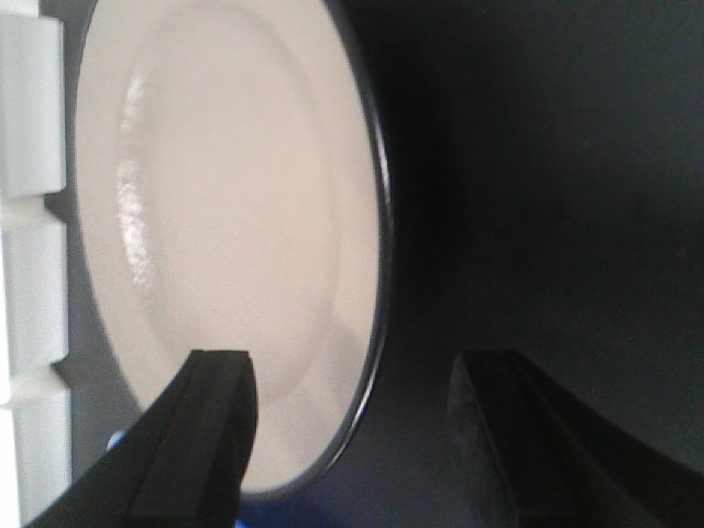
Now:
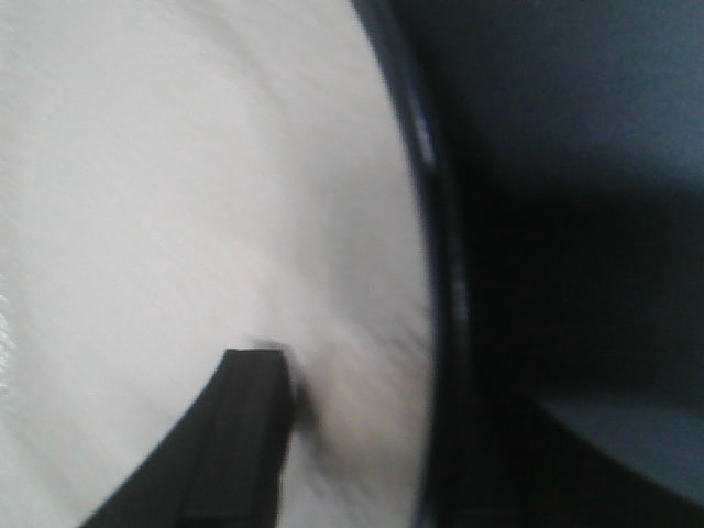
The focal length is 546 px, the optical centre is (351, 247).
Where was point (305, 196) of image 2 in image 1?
[322, 129]
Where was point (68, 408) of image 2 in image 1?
[188, 305]
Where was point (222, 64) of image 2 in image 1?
[276, 54]
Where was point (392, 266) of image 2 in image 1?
[368, 162]
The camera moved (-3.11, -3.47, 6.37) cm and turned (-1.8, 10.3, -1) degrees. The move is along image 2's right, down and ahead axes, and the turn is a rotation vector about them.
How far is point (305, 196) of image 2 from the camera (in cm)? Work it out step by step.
In image 1: (322, 129)
Lens distortion: small
With the camera's turn undone = (322, 129) rotated by (1.8, -10.3, 1) degrees = (223, 106)
Shift in y = 106 - 196 = -90 px
Pixels from centre = 106 - 247 = -141 px
Depth = (focal length × move down - pixels from centre × move ahead) / shift = (546 × (-3.47) - (-141) × 6.37) / (-90) = (-1894.62 - (-898.17)) / (-90) = -996.45 / (-90) = 11.1 cm
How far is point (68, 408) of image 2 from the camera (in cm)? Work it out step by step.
In image 1: (188, 305)
Lens distortion: small
With the camera's turn undone = (188, 305) rotated by (1.8, -10.3, 1) degrees = (73, 287)
Shift in y = 287 - 408 = -121 px
Pixels from centre = 287 - 247 = 40 px
Depth = (focal length × move down - pixels from centre × move ahead) / shift = (546 × (-3.47) - 40 × 6.37) / (-121) = (-1894.62 - 254.8) / (-121) = -2149.42 / (-121) = 17.8 cm
